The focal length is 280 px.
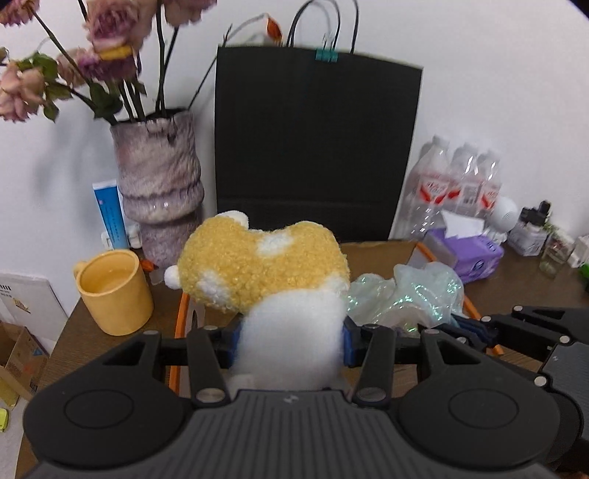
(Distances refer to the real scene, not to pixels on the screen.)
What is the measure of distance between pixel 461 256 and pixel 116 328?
51.5 centimetres

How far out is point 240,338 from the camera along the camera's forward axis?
11.1cm

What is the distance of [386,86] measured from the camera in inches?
11.04

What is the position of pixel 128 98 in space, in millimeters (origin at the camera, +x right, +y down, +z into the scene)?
(-205, -185, 262)

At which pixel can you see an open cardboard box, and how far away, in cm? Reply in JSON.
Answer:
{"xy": [383, 249], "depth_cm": 38.9}

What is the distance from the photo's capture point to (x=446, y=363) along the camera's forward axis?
3.11 inches

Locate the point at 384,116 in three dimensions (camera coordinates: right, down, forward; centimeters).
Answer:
(11.5, -16.3, 30.1)

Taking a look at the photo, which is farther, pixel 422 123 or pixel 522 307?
pixel 422 123

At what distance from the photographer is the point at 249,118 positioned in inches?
11.75

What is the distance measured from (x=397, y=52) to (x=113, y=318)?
1.873 feet

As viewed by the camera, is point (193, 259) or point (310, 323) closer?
point (310, 323)

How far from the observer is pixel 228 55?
25.5 centimetres

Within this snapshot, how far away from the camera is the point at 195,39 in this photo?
0.32m

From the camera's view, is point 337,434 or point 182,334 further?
point 182,334

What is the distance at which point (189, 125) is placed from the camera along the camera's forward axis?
33.2cm

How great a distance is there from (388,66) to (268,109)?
0.16 meters

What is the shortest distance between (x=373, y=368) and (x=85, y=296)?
32.7 centimetres

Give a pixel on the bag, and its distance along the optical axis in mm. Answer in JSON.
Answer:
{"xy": [409, 295], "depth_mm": 161}

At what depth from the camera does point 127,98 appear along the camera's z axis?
0.839 feet

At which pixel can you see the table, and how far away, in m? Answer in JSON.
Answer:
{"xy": [77, 341], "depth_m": 0.278}

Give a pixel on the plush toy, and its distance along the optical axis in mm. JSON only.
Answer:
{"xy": [263, 271], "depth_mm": 130}
